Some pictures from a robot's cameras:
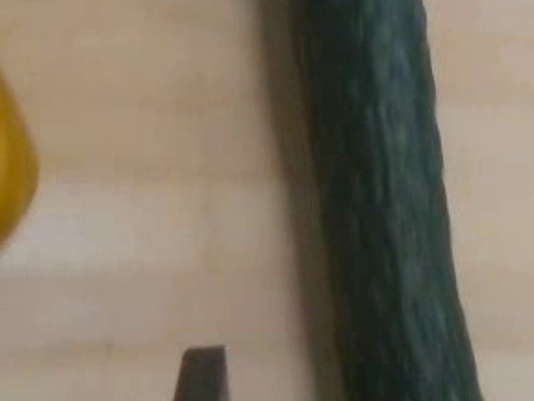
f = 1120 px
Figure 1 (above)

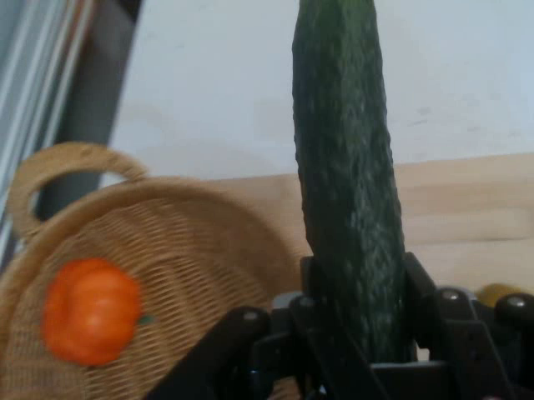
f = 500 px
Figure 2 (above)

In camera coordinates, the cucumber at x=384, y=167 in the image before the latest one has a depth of 0.276 m.
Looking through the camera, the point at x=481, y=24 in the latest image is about 0.446 m away.
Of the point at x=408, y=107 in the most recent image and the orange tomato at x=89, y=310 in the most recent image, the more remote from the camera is the point at x=408, y=107 in the most recent image.
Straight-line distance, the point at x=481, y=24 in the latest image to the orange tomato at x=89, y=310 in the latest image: 0.394 m.
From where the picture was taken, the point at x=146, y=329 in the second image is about 0.318 m away.
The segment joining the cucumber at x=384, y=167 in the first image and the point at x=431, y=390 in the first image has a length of 0.055 m.
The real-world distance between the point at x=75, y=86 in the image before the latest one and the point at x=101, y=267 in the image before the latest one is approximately 0.050 m.
